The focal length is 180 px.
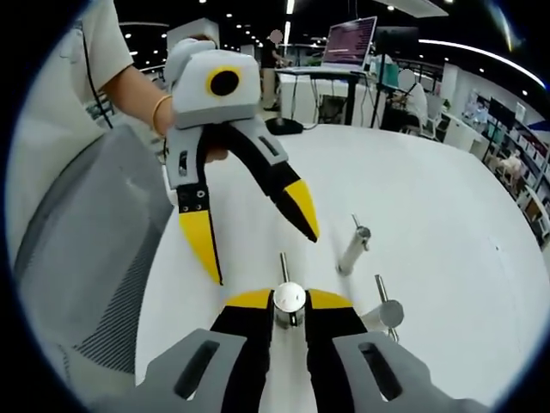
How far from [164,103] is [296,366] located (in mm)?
310

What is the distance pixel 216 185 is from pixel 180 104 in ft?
0.600

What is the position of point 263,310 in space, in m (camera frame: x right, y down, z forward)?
(-0.010, 0.050, 0.082)

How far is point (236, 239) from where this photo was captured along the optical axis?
0.684 ft

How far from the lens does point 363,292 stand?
0.520 feet

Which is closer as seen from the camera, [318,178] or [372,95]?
[318,178]

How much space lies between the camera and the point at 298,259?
190 millimetres

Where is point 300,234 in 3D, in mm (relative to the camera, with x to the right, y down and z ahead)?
(20, 28, 213)

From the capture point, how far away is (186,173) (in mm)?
116

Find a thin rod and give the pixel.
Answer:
(284, 268)

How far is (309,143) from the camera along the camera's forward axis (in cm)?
39.3

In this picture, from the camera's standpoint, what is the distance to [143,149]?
0.219 m

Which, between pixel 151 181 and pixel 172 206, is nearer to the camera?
pixel 151 181

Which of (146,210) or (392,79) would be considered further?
(392,79)

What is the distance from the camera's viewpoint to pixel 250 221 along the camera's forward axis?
0.228 meters

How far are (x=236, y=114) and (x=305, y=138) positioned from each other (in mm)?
299

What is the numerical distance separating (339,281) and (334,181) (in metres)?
0.172

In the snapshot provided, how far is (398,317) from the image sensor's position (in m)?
0.082
